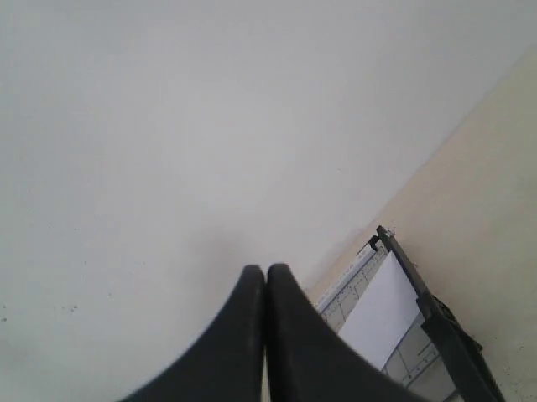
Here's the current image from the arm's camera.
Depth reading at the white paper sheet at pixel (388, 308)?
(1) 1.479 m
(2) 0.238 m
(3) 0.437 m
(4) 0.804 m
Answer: (3) 0.437 m
